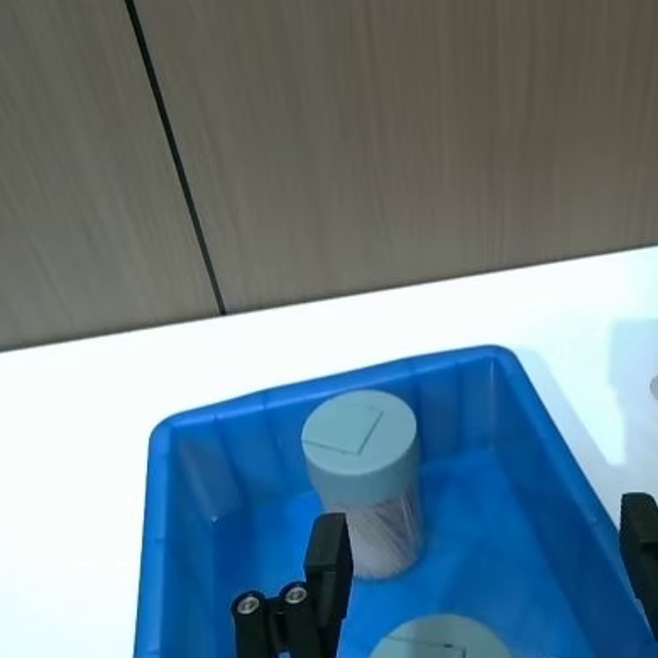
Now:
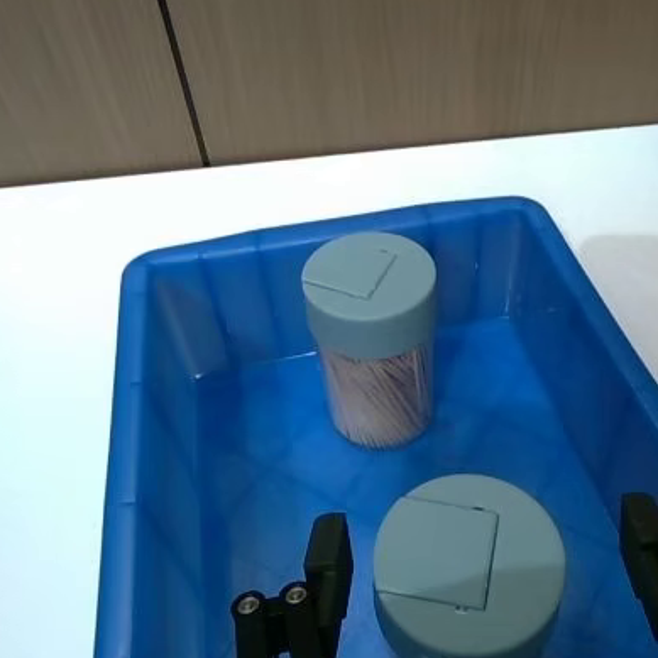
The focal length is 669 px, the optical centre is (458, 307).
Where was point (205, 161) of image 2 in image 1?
[222, 310]
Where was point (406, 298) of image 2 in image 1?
[391, 452]
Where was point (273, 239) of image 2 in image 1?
[279, 397]
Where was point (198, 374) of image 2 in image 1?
[215, 517]
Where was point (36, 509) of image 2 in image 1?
[70, 653]
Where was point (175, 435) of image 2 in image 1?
[194, 580]
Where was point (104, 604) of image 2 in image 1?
out of view
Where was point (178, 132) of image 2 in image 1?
[197, 287]
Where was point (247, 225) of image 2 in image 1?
[259, 370]
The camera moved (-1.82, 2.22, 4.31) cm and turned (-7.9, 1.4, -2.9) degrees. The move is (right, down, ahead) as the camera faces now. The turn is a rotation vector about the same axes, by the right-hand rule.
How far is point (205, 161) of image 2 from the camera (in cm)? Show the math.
Match in image 1: (222, 310)
Lens distortion: small
Without the rotation = (222, 310) rotated by (7.9, -1.4, 2.9) degrees = (203, 204)
Disparity in y = 204 - 161 = 43 px
Pixels from centre = 204 - 307 = -103 px
Depth = (focal length · move down - pixels from centre · move ahead) / disparity = (669 · 2.22 - (-103) · 4.31) / 43 = (1485.18 - (-443.93)) / 43 = 1929.11 / 43 = 44.9 cm
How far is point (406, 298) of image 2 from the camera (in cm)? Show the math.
Match in image 1: (391, 452)
Lens distortion: small
Without the rotation = (391, 452) rotated by (7.9, -1.4, 2.9) degrees = (371, 354)
Disparity in y = 354 - 298 = 56 px
Pixels from centre = 354 - 307 = 47 px
Depth = (focal length · move down - pixels from centre · move ahead) / disparity = (669 · 2.22 - 47 · 4.31) / 56 = (1485.18 - 202.57) / 56 = 1282.61 / 56 = 22.9 cm
